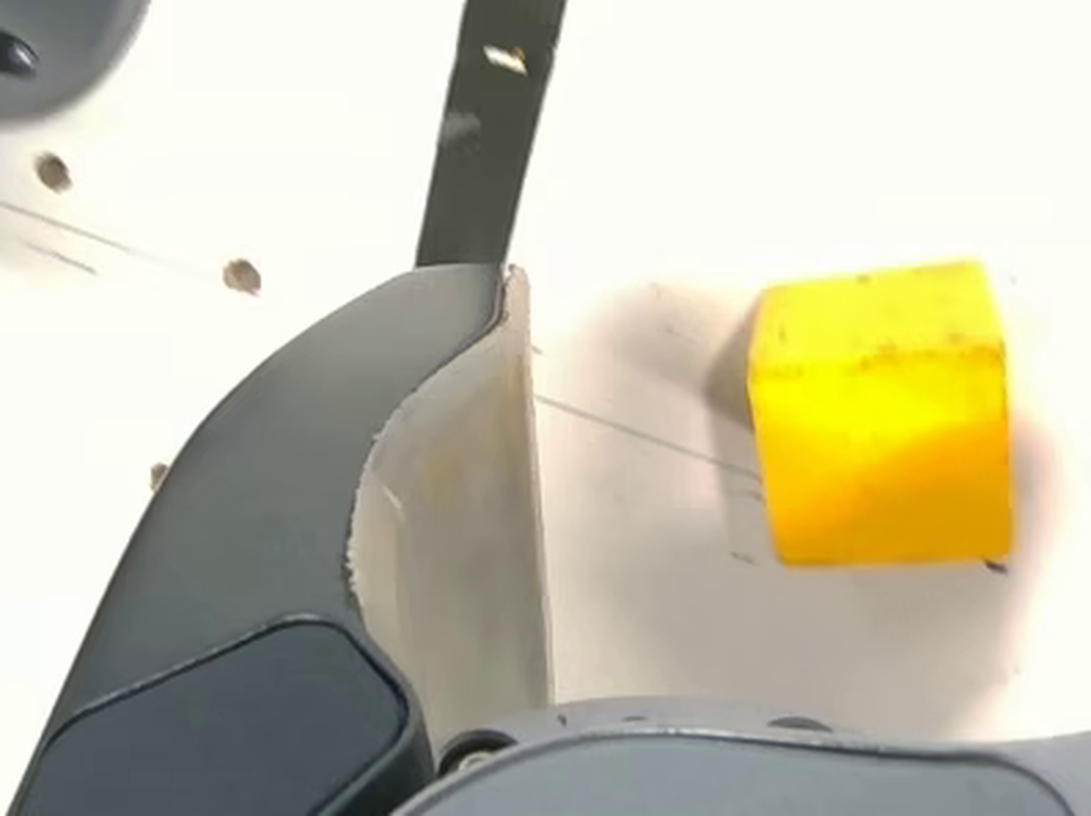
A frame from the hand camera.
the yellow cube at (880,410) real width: 1.6 in
